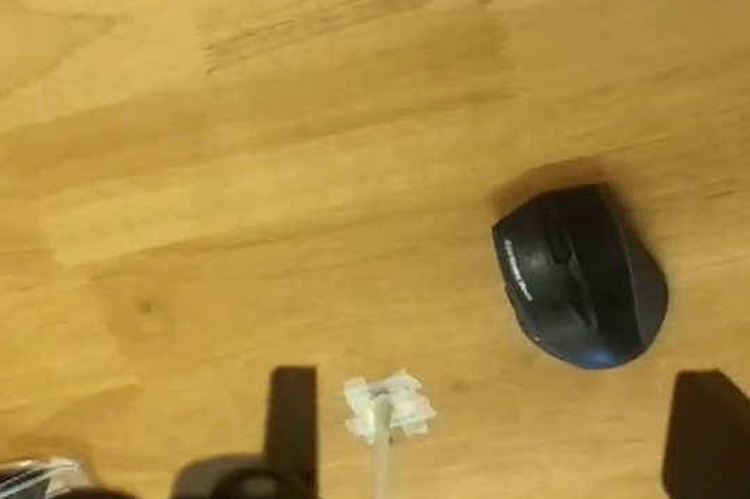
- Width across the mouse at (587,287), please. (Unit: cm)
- 6.8 centimeters
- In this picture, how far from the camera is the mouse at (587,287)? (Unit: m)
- 0.474 meters
